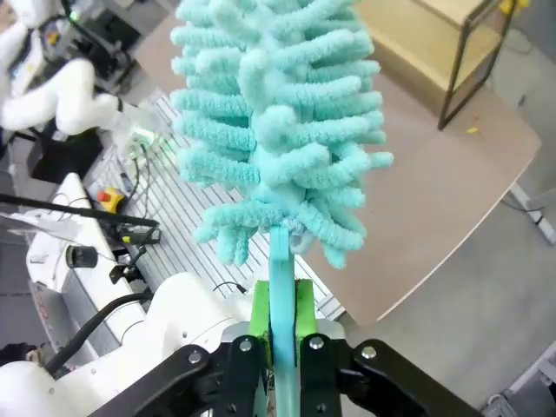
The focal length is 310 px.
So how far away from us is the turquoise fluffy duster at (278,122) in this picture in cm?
9.4 cm
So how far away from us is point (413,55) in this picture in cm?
48.0 cm
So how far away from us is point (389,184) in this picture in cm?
63.1 cm
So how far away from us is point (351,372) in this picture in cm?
9.1 cm
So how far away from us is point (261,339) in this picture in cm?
10.5 cm
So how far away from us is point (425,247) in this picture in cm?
59.0 cm
